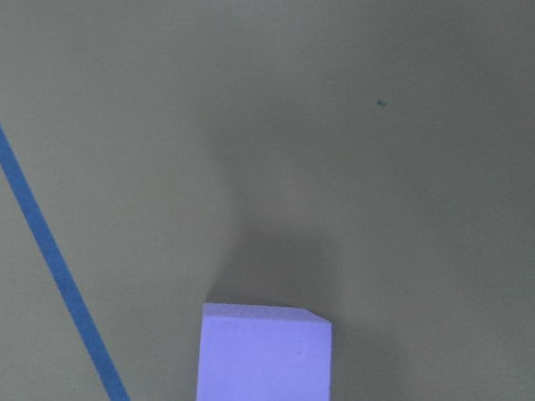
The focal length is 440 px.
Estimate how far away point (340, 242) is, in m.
0.280
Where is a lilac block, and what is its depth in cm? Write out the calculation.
Pixel: (263, 354)
Edges: (200, 352), (330, 357)
Span in the image = √((330 - 200)² + (357 - 352)²) = 130 px
True span ≈ 5.9 cm
Distance from the camera = focal length · true span / span in the image = 440 · 5.9 / 130 = 20.0 cm
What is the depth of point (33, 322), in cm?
26.4
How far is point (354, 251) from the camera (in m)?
0.280
